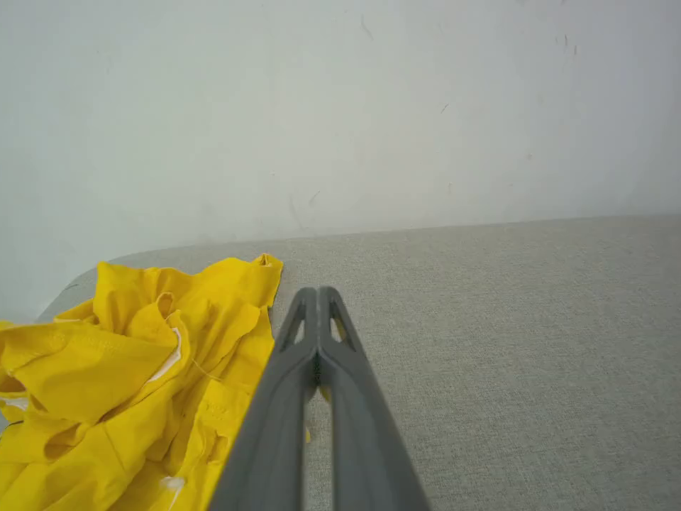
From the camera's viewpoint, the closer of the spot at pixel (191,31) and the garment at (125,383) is the garment at (125,383).
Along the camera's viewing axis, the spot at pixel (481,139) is 0.556 meters out.
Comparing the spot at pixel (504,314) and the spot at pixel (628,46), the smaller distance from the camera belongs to the spot at pixel (504,314).
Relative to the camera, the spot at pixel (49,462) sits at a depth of 0.181 meters.
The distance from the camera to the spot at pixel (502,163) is 0.581 meters.
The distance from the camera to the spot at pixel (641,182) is 0.616 meters.
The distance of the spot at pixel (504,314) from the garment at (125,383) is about 0.296 meters.
